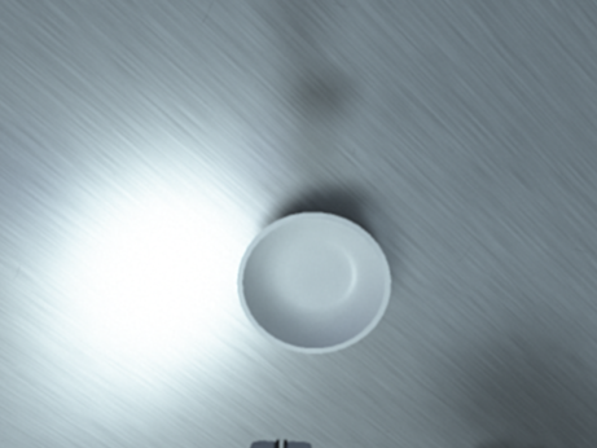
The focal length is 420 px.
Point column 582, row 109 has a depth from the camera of 19.9 centimeters.
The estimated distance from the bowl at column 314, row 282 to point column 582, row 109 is 15.8 centimeters.
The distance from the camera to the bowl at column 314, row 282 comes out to 22.8 centimeters.
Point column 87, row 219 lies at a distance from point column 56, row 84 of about 6.9 centimeters.
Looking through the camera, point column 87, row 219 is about 22.8 centimeters away.
